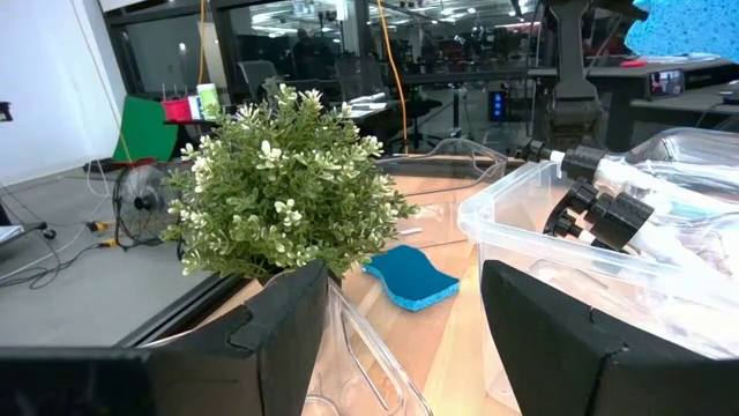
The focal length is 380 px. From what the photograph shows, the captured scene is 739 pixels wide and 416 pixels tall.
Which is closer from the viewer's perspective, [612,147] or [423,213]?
[423,213]

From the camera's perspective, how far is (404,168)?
0.82 metres

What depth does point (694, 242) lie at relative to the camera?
0.710ft

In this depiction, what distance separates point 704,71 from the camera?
47.02 inches

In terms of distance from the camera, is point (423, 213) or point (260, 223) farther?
point (423, 213)

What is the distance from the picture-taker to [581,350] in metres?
0.06

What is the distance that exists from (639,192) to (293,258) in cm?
24.7

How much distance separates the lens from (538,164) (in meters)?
0.30

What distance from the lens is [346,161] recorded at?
0.28 metres

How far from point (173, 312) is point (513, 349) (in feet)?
1.30

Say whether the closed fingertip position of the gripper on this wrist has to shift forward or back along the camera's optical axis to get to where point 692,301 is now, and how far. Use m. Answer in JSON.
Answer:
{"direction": "forward", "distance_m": 0.044}

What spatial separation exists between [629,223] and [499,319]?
163mm

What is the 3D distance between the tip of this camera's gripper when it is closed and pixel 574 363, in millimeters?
51

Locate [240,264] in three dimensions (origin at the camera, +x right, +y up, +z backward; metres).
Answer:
(-0.098, -0.038, -0.276)

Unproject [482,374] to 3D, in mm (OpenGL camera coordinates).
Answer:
(88, -132, -301)

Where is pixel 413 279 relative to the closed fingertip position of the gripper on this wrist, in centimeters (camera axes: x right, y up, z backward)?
(3.6, -5.6, -30.9)

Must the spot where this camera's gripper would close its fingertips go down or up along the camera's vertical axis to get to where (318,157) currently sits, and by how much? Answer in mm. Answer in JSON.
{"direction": "up", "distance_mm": 57}

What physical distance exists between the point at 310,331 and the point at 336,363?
0.839 ft

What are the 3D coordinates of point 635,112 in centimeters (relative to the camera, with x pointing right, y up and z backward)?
(82.6, 31.2, -116.4)

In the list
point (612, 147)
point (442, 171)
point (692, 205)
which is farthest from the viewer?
point (612, 147)

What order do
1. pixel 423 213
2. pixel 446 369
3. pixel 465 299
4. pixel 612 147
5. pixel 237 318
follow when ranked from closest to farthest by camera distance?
pixel 237 318, pixel 446 369, pixel 465 299, pixel 423 213, pixel 612 147

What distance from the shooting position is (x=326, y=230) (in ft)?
0.91

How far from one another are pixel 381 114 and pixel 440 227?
6.128 ft

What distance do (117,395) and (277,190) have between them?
9.31 inches

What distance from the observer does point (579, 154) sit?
11.27 inches

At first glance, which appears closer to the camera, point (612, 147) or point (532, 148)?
point (532, 148)

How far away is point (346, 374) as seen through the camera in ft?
1.01
